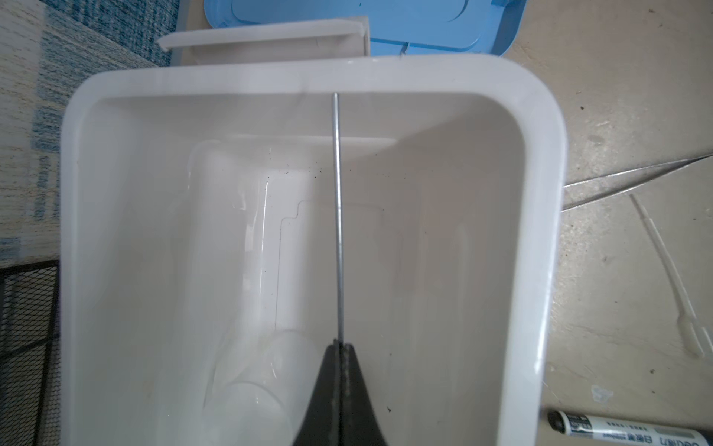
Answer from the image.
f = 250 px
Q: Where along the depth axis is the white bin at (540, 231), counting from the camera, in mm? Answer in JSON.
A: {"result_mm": 86}
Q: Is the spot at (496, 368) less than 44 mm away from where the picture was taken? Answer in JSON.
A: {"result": false}
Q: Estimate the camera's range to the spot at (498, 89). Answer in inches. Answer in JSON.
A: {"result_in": 3.4}
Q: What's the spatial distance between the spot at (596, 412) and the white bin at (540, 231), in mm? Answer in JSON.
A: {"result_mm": 274}
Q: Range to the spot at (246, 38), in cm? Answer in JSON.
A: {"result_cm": 10.9}
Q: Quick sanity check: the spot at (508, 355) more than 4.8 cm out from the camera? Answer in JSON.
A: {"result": true}
